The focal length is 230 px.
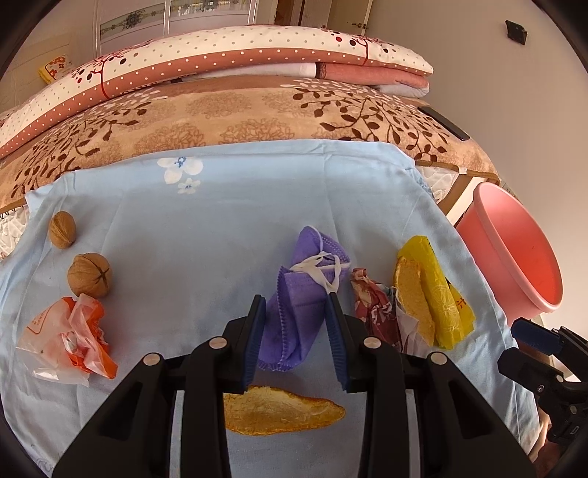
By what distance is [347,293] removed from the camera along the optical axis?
0.492 feet

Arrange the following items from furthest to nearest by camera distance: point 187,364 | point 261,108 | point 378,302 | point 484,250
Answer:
point 261,108 → point 484,250 → point 378,302 → point 187,364

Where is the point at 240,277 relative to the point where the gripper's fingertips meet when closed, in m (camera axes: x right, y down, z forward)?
(-0.036, -0.012, 0.017)

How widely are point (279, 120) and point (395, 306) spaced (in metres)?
0.278

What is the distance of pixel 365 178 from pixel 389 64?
0.446 metres

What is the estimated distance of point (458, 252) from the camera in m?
0.182

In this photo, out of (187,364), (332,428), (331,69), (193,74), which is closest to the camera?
(187,364)

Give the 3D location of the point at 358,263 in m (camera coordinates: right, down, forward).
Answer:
(0.049, 0.016, 0.169)

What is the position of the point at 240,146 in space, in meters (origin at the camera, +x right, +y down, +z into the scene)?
(-0.057, -0.101, 0.218)

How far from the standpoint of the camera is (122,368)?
9.2 cm

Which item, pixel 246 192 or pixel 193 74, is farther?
pixel 193 74

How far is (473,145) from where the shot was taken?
402mm

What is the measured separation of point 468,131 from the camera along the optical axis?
994 millimetres

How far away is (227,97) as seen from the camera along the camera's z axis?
0.306 m

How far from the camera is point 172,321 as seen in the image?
120 millimetres

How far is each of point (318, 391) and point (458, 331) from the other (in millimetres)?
103

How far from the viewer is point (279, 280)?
11.8 cm

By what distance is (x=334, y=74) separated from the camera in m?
0.428

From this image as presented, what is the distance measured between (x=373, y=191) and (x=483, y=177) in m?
0.438

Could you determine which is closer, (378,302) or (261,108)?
(378,302)

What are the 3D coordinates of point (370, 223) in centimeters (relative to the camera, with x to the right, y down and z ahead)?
(6.9, -1.7, 19.6)

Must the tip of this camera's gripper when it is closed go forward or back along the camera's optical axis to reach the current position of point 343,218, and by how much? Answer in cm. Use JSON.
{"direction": "forward", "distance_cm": 6.3}

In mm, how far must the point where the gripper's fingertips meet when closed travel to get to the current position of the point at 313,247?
39

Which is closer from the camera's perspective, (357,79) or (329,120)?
(329,120)

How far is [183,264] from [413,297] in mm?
164

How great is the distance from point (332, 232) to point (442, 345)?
12.4 centimetres

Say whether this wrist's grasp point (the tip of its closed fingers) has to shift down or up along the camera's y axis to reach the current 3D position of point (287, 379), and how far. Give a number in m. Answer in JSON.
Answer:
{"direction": "down", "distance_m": 0.043}
